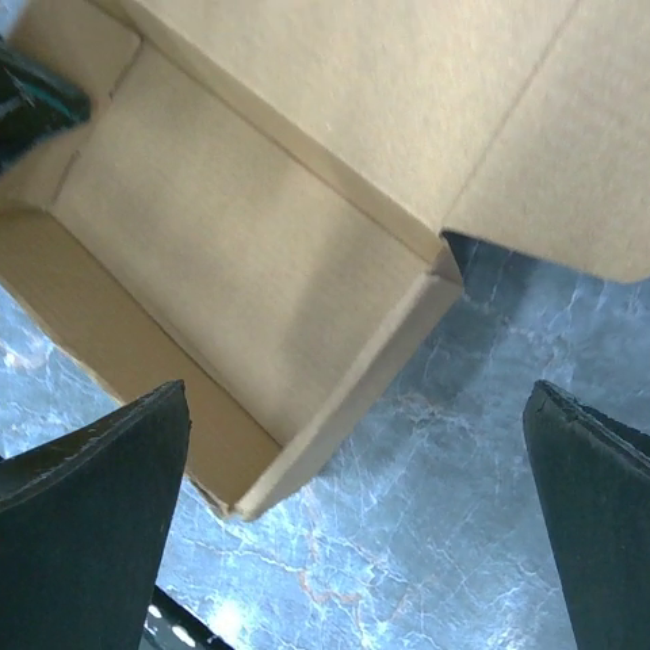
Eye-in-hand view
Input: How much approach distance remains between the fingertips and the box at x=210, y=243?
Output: 9.3 cm
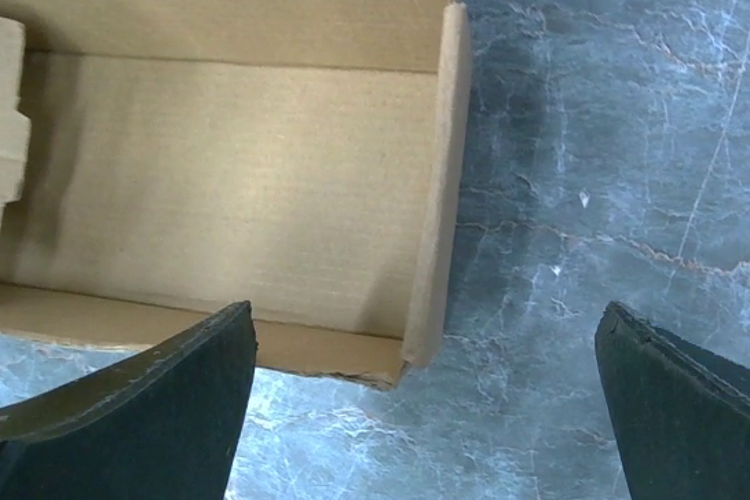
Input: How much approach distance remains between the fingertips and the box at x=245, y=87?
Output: 9.3 cm
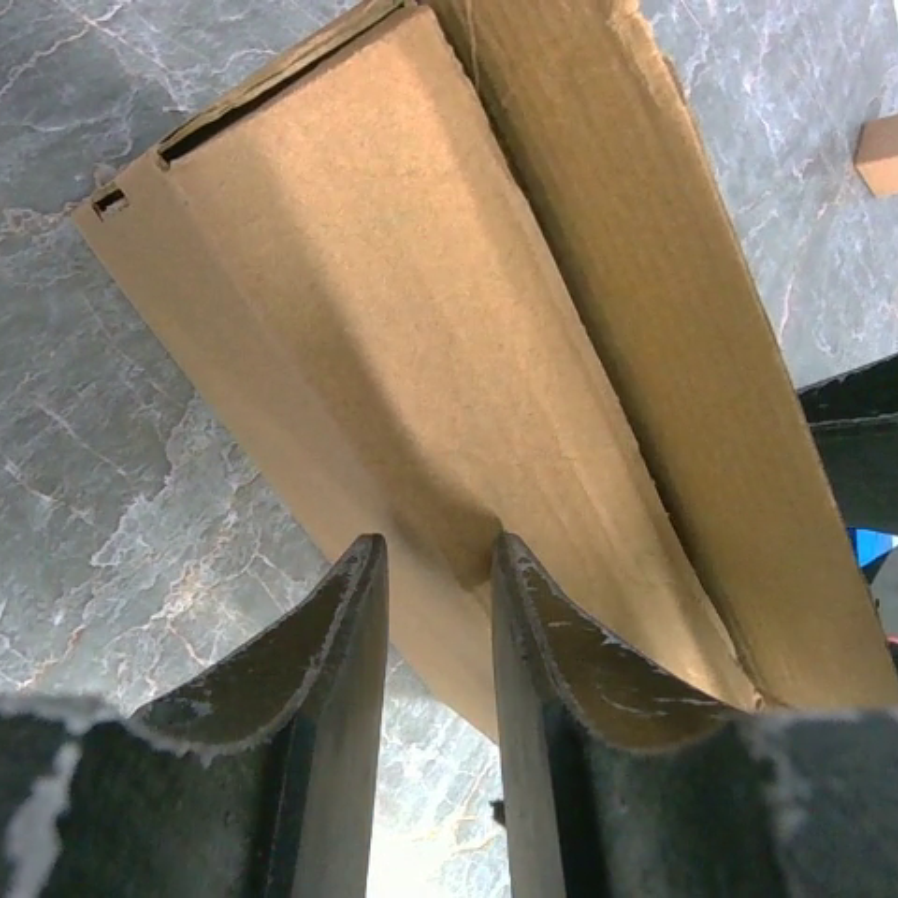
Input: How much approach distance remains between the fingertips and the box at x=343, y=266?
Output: 1.8 cm
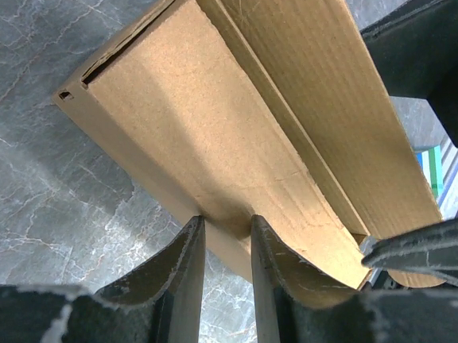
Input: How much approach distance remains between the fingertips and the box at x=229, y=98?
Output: 2.5 cm
